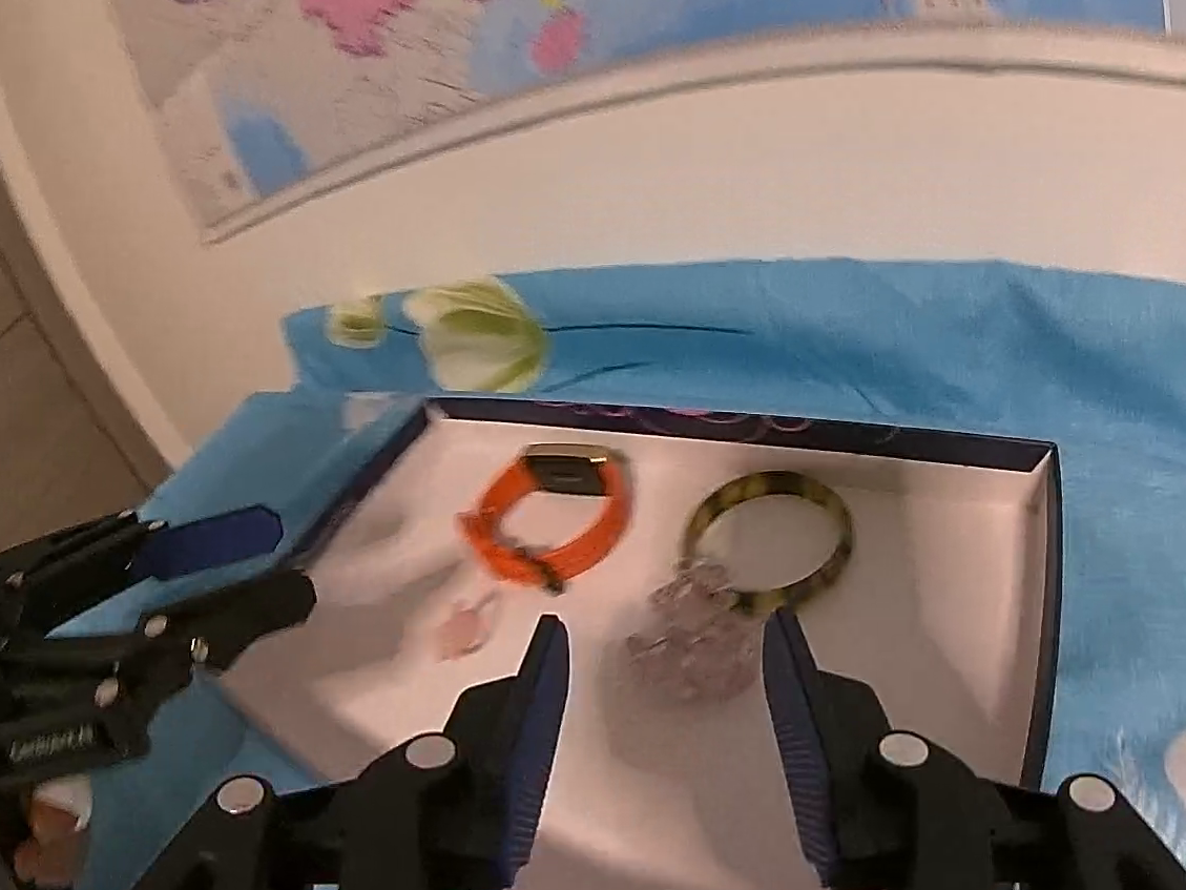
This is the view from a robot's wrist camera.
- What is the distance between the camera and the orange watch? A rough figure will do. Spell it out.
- Two hundred seventy-one millimetres
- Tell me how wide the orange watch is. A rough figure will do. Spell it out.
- Sixty-seven millimetres
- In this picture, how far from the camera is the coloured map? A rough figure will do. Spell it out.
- Two hundred ninety-two millimetres
